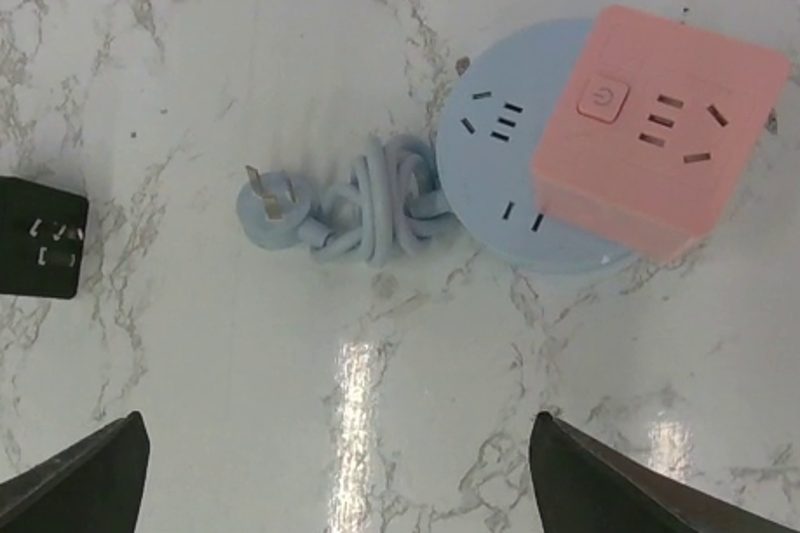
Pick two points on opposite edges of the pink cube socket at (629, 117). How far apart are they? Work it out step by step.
Actual span: about 5.8 cm
Edge pixels: (566, 88), (741, 170)
Span in pixels = sqrt((741 - 566)^2 + (170 - 88)^2) = 193 px
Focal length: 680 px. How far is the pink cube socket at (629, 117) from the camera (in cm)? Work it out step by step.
Distance from the camera = focal length * actual span / span in pixels = 680 * 5.8 / 193 = 20.4 cm
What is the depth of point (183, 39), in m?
0.369
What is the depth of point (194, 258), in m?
0.366
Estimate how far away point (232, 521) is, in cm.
35.7
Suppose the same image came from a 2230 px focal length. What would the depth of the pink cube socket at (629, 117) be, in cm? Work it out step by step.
Distance from the camera = focal length * actual span / span in pixels = 2230 * 5.8 / 193 = 67.0 cm
